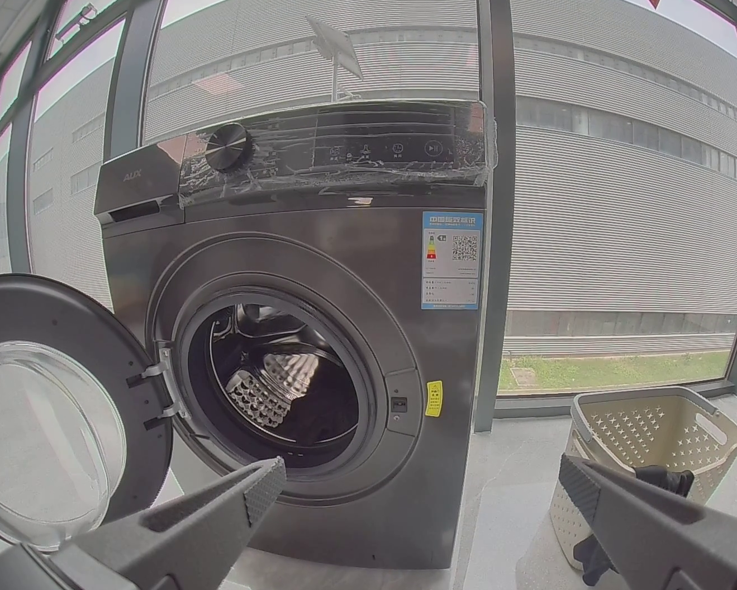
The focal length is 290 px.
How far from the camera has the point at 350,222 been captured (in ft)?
1.050

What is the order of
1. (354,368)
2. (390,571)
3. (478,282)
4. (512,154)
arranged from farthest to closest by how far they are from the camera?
(512,154)
(390,571)
(354,368)
(478,282)

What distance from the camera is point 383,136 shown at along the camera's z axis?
29.1 centimetres

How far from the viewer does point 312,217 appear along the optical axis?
0.326 m

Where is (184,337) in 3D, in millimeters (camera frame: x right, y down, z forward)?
(-281, 60, 408)

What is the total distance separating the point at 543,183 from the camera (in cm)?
78.0

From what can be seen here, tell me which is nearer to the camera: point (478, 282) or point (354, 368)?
point (478, 282)

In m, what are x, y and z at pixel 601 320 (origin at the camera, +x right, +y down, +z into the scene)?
(0.851, 0.084, 0.857)

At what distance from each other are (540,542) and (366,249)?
763 millimetres

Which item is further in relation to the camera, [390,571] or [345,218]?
[390,571]

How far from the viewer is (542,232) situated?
32.27 inches

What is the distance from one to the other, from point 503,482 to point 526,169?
954 mm

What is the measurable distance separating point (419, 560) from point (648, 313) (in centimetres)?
116.3

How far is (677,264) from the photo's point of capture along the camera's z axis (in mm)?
734

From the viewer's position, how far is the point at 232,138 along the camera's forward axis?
12.24 inches

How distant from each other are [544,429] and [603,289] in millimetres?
559

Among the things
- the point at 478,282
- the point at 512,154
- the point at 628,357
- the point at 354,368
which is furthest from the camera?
the point at 628,357

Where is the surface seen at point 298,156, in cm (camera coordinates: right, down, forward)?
(-8.1, -15.2, 30.9)

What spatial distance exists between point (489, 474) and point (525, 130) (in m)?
1.064

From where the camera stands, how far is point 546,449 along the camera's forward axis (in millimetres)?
774

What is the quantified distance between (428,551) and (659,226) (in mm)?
1245

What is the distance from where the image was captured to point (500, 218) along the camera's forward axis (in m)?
0.757
